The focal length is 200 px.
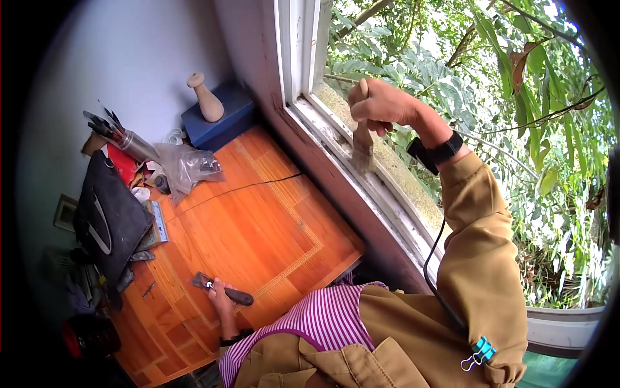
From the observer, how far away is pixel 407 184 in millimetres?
440

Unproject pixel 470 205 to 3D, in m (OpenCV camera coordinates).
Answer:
(0.210, 0.014, 0.221)

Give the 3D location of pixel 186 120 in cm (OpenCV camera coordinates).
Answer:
(-37.9, -21.2, 44.2)

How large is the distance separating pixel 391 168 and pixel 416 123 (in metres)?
0.213

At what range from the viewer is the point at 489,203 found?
0.197 metres

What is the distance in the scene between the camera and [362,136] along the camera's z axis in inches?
12.79

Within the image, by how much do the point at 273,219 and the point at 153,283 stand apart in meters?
0.484

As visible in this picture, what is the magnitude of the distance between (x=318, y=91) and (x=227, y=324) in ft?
2.044

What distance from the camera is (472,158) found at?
211mm

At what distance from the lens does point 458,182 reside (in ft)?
0.744

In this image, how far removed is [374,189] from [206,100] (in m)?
0.428

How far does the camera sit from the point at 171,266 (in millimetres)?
445

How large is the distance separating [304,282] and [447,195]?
0.390m

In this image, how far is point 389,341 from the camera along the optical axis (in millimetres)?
130

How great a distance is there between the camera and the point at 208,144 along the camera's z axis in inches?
19.00

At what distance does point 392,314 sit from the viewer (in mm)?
186

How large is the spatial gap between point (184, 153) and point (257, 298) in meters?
0.438

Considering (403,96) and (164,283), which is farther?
(164,283)

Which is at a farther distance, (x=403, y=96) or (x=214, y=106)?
(x=214, y=106)

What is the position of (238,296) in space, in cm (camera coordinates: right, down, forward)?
(-20.0, 24.7, 41.5)
